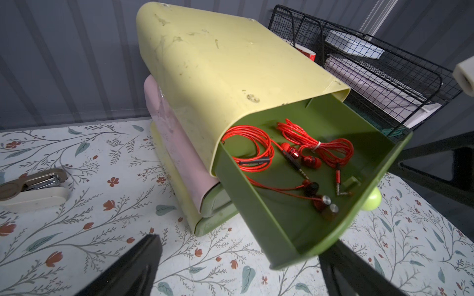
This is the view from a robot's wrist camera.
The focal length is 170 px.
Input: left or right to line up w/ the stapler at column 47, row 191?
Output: Looks like left.
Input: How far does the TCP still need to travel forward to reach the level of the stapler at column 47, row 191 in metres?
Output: Approx. 0.114 meters.
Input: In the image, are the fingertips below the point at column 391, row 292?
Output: No.
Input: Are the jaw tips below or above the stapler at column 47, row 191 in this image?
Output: The jaw tips appear below the stapler at column 47, row 191 in the image.
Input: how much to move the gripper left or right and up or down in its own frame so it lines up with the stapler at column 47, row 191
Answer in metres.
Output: It's 0.259 meters left and 0.064 meters down in the gripper's frame.
